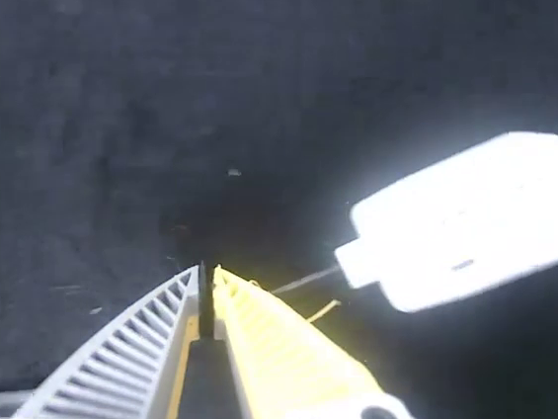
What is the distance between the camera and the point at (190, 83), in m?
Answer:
0.116 m
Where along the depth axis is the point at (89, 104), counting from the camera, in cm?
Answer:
11.5 cm
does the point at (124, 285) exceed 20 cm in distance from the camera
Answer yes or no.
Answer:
No
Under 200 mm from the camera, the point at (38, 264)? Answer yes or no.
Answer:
Yes
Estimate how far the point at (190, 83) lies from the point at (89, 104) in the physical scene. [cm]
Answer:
2.7 cm
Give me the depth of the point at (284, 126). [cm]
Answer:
11.9 cm
